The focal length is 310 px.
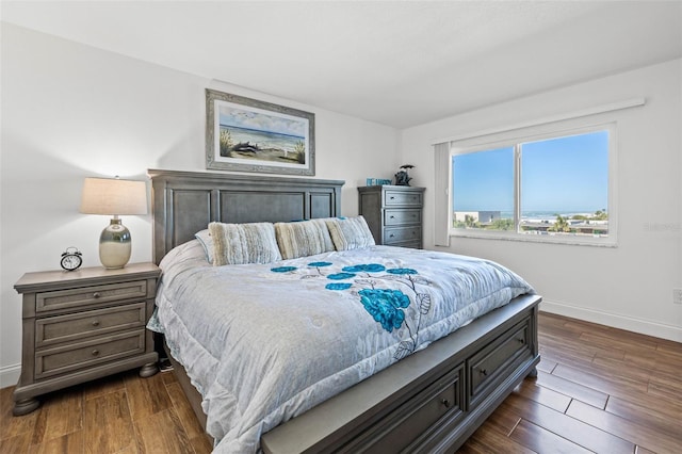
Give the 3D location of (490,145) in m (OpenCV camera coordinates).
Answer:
(1.90, -1.03, 3.88)

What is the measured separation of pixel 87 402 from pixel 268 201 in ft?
6.52

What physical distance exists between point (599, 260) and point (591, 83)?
1774mm

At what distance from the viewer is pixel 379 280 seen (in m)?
1.66

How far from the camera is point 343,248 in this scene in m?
2.90

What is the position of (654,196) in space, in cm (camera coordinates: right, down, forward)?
(284, -27, 277)

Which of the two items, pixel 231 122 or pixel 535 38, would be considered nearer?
pixel 535 38

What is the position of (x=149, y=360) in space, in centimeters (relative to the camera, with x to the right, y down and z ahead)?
(-135, 94, 216)

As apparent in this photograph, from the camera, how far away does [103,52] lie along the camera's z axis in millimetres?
2398

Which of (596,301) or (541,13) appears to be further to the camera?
(596,301)

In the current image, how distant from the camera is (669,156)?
8.82ft

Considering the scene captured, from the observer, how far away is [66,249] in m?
2.26

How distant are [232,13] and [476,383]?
2617mm

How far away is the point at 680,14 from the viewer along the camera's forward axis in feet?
6.63

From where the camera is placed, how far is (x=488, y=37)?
2.25 meters

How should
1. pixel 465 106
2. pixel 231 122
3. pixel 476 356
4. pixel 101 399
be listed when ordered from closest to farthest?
pixel 476 356
pixel 101 399
pixel 231 122
pixel 465 106

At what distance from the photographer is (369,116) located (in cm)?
417

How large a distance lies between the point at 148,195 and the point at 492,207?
12.6 ft

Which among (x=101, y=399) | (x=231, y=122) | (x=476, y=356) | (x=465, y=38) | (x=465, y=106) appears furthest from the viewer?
(x=465, y=106)

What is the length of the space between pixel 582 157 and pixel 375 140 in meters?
2.46

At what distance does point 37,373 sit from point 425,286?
2.30 meters

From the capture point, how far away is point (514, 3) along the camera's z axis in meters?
1.88
